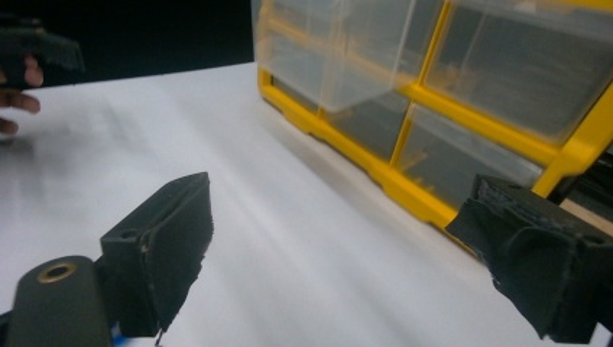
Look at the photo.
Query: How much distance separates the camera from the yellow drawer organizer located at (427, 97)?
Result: Estimated at 27.5 cm.
